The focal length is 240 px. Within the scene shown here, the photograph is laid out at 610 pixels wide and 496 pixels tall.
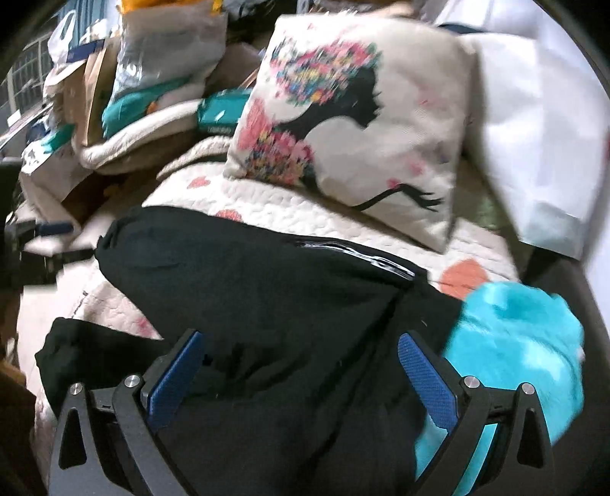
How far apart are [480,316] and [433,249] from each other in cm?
13.1

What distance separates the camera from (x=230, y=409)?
17.8cm

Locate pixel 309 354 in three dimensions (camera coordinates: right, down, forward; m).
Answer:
(0.007, 0.086, 0.208)

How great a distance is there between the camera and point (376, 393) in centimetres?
17.7

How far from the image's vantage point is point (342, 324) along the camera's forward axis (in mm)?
223

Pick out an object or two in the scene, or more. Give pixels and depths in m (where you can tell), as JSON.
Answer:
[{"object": "turquoise fluffy towel", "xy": [515, 343]}, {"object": "quilted bedspread", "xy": [305, 217], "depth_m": 0.326}]

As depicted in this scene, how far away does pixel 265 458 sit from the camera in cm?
14.9

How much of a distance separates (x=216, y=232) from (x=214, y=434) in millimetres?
240

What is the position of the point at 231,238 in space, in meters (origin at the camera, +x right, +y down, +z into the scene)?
(-0.089, -0.031, 0.286)

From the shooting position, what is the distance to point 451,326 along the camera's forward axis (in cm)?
18.1

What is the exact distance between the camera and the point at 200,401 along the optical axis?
0.593 feet

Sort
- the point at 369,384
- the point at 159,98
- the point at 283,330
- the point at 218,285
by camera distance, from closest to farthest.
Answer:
1. the point at 369,384
2. the point at 283,330
3. the point at 218,285
4. the point at 159,98

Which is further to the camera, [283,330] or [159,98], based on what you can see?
[159,98]

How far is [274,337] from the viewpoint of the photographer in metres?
0.219

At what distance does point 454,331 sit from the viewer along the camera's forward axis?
0.597 feet

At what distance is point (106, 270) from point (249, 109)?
333mm

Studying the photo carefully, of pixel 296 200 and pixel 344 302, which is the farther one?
pixel 296 200

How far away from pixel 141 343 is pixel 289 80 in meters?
0.395
